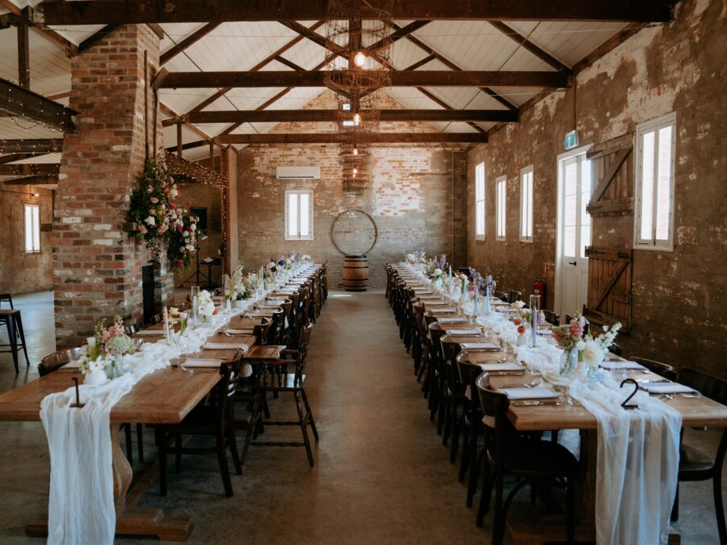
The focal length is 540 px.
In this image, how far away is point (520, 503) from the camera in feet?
10.7

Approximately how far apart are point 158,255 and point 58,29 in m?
2.74

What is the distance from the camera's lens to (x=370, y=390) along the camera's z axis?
5590 millimetres

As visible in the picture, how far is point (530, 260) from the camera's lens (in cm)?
1027

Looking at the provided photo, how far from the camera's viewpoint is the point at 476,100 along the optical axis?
11928mm

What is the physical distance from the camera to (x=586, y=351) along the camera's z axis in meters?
3.04

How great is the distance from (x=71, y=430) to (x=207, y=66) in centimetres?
845

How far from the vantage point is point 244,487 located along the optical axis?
3432mm

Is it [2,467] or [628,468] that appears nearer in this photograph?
[628,468]

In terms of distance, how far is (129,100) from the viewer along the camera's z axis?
20.2 feet

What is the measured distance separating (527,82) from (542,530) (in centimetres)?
721

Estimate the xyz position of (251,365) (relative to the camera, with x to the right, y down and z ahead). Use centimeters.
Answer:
(-89, 74, 432)

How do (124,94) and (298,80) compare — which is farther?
(298,80)

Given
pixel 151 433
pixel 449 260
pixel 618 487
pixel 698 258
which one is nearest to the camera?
pixel 618 487

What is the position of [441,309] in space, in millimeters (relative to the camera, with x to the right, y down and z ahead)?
(898, 424, 6290)

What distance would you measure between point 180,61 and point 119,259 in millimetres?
4467

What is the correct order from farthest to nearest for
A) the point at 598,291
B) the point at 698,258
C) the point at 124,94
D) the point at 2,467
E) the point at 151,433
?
1. the point at 598,291
2. the point at 124,94
3. the point at 698,258
4. the point at 151,433
5. the point at 2,467

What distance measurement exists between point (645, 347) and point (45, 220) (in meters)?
16.0

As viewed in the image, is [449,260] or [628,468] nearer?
[628,468]

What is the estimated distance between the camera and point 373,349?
7569mm

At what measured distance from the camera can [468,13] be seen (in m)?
5.78

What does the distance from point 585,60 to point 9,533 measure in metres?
8.36

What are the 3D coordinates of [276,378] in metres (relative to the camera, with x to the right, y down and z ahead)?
(-0.91, 1.11, 5.66)
